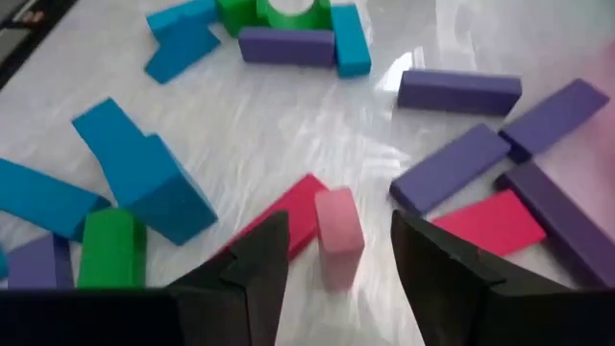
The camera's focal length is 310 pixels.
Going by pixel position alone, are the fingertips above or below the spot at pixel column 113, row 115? Below
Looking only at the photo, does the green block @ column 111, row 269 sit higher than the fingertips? No
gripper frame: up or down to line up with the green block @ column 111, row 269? Down
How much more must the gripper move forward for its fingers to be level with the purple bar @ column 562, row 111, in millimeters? 109 mm
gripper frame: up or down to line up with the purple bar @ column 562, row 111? Up
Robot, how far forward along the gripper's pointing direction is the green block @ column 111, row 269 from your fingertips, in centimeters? 4 cm
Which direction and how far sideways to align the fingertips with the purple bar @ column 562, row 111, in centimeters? Right by 16 cm
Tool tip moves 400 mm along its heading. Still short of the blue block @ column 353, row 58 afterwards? No
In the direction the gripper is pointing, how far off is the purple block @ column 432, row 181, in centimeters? 7 cm
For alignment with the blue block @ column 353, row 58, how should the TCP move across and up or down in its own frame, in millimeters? Right by 25 mm and up by 54 mm
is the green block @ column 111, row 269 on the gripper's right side No
